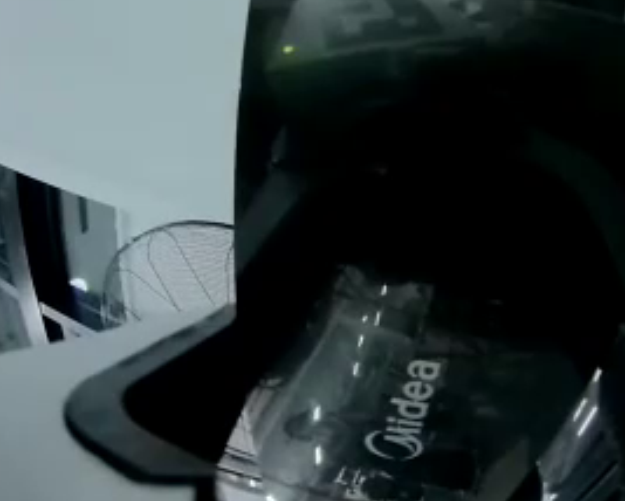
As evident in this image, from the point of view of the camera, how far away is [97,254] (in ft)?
6.453

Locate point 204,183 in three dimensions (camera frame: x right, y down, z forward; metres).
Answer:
(-0.321, -0.184, 1.055)

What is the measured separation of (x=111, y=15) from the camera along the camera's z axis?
35.83 inches

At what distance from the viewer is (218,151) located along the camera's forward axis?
1000 millimetres

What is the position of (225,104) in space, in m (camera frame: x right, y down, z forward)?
(-0.254, -0.387, 0.936)

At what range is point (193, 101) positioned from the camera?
95.8cm

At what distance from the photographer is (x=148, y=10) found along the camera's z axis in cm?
87.5

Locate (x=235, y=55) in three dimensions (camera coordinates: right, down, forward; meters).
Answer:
(-0.232, -0.505, 0.870)

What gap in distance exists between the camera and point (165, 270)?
969 millimetres

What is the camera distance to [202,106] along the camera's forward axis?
95.7 centimetres

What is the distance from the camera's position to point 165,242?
36.14 inches

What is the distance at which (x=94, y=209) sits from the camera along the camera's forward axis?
1.829m
